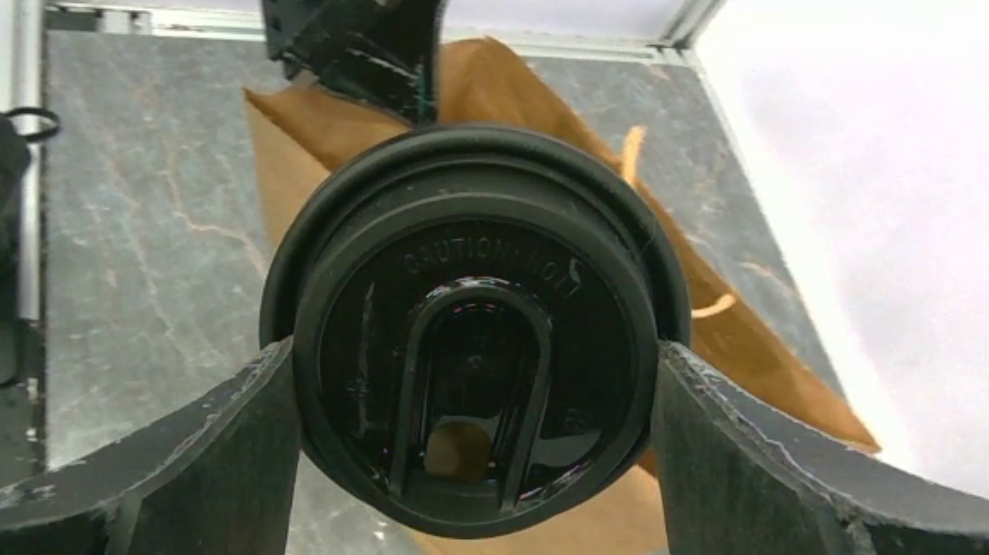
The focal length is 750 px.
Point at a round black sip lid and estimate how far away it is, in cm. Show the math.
Location: (477, 296)
Edge pixels: (406, 137), (553, 514)
Span in pixels = √((553 - 406)² + (514 - 137)²) = 405 px
Physical span ≈ 8.0 cm
Distance = focal length · physical span / span in pixels = 750 · 8.0 / 405 = 14.8 cm
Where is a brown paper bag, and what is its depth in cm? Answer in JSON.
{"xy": [315, 129], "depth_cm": 33.8}
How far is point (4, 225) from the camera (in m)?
0.513
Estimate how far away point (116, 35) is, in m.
0.662
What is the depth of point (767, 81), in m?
0.854
